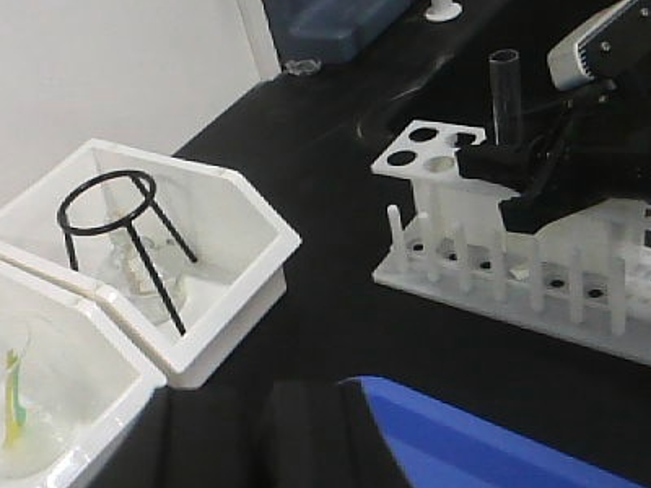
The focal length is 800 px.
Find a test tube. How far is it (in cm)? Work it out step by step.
Pixel: (506, 90)
Edge pixels: (503, 49), (507, 145)
Apparent span = √((507 - 503)² + (145 - 49)²) = 96 px
Actual span ≈ 6.3 cm
Depth = focal length × actual span / apparent span = 800 × 6.3 / 96 = 52.5 cm
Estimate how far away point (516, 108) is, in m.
0.531
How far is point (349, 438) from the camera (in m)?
0.104
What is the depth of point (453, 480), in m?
0.506
